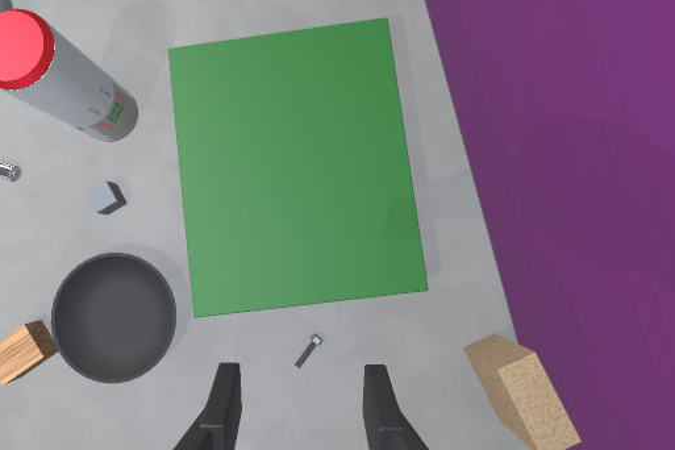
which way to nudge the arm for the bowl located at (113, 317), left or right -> In the photo, the bowl is found to the left of the gripper.
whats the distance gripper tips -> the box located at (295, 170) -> The Euclidean distance from the gripper fingertips to the box located at (295, 170) is 20.8 cm.
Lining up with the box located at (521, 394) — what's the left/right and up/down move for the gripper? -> The planar move that aligns the end effector with the box located at (521, 394) is 15.1 cm right and 9.4 cm down.
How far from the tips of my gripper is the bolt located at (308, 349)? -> The gap from the gripper tips to the bolt located at (308, 349) is around 21.0 cm.
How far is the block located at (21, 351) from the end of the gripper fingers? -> The distance separating the block located at (21, 351) from the fingertips is 31.1 cm.
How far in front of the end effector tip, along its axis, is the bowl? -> The bowl lies ahead of the gripper tips, along the gripper axis, by 19.7 cm.
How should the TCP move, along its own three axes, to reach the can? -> The arm brings its fingertips to the can by translating the gripper 16.1 cm left, 11.6 cm up and 14.6 cm forward.
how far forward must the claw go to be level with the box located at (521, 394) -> The approach depth from the fingertips to the box located at (521, 394) is about 11.6 cm.
